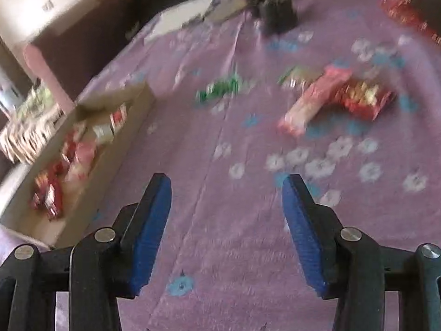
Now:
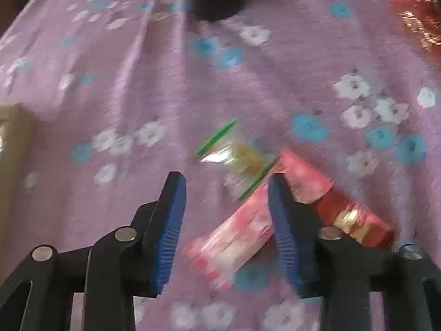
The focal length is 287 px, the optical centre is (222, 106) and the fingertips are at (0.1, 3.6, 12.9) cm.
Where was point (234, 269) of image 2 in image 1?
[306, 119]
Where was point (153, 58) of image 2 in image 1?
[244, 55]
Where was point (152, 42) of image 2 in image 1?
[242, 48]
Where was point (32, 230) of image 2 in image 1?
[148, 160]
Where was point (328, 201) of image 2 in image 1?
[351, 83]
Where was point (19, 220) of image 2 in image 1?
[134, 158]
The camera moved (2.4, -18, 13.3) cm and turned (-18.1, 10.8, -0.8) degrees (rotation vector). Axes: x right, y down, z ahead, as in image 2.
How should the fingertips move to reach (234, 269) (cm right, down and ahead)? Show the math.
Match in image 1: (306, 119)
Lens distortion: too large to triangulate
Estimated depth ≈ 16.0 cm
Right of the camera ≈ 0.7 cm
Down from the camera ≈ 10.3 cm
From the fingertips = (right, down, depth) - fingertips = (0.7, 10.3, 16.0) - (0.1, 3.6, 12.9) = (0.6, 6.7, 3.1) cm
If I closed now, would that point be between the fingertips? no
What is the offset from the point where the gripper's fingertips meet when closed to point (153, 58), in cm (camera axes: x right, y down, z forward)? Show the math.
Match in image 1: (244, 55)
Lens distortion: small
With the camera's turn undone = (244, 55) rotated by (18.1, -10.8, 0.8) degrees = (190, -48)
Parallax in y = -48 - 58 = -106 px
Pixels from centre = -48 - 106 = -154 px
Depth = (focal length · move down - pixels from centre · move ahead) / parallax = (287 · (-18) - (-154) · 13.3) / (-106) = (-5166 - (-2048.2)) / (-106) = -3117.8 / (-106) = 29.4 cm
Right of the camera ≈ -7.3 cm
Down from the camera ≈ -5.1 cm
From the fingertips = (right, down, depth) - fingertips = (-7.3, -5.1, 29.4) - (0.1, 3.6, 12.9) = (-7.4, -8.7, 16.5) cm
If I closed now, would that point be between the fingertips? no
